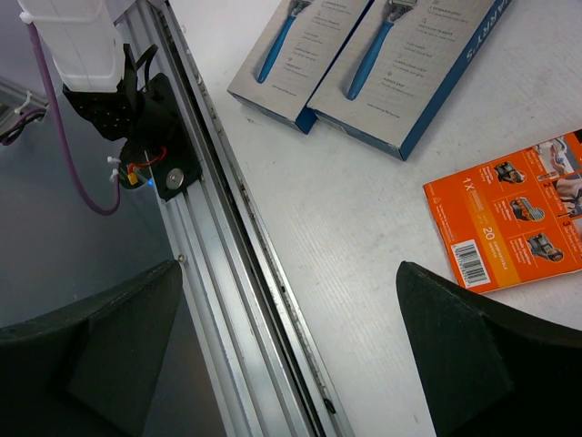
Say whether the arm needs to shift left or right to align with the orange box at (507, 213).
Right.

From where this photo was taken, how far away is the orange box (m)?
0.273 metres.

